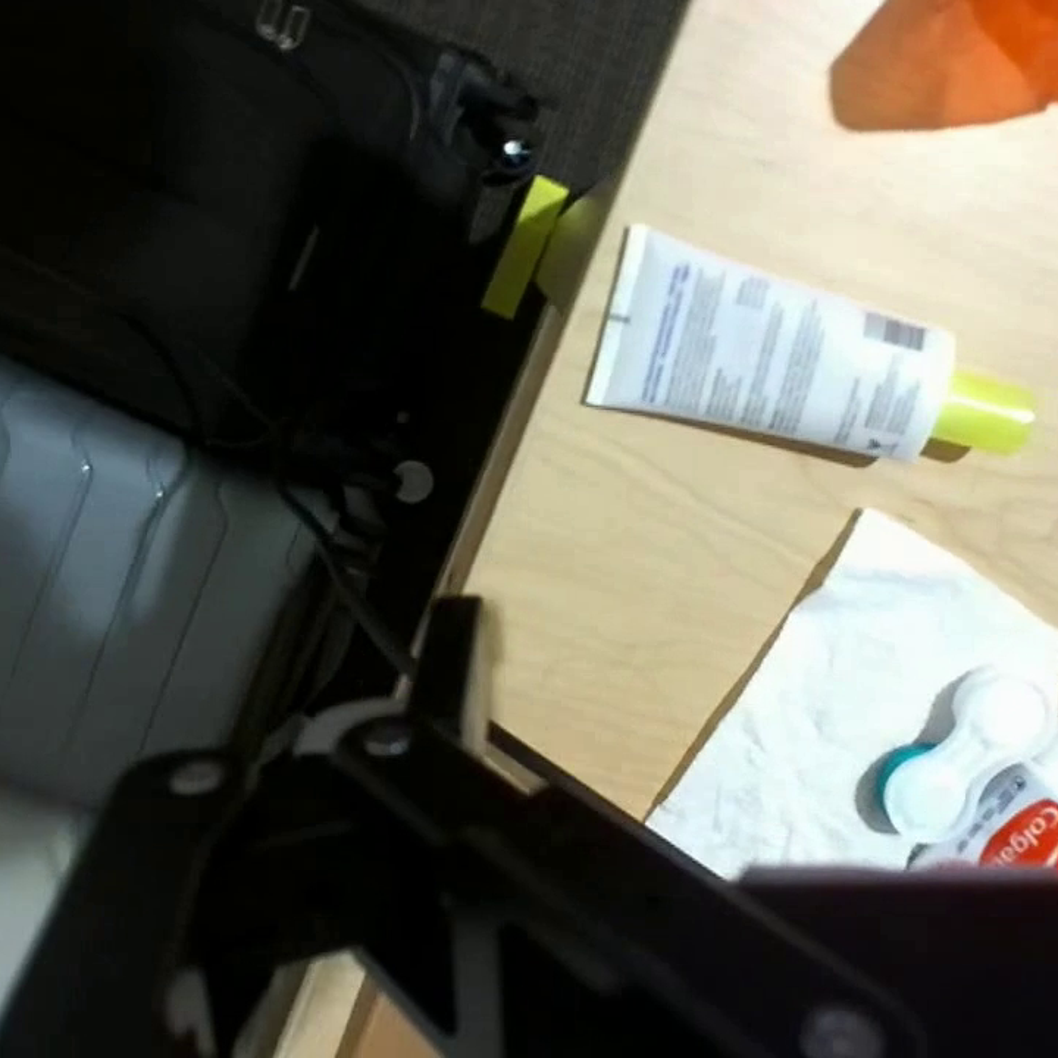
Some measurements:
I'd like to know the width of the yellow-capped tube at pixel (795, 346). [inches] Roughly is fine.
Approx. 2 inches
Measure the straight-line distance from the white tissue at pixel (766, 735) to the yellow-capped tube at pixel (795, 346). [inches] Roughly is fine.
Approx. 5 inches
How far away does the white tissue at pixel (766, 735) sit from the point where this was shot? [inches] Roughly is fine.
Approx. 14 inches
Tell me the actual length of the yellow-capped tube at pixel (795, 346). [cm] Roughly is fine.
Approx. 13 centimeters
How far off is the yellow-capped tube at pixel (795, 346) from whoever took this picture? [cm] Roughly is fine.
Approx. 31 centimeters
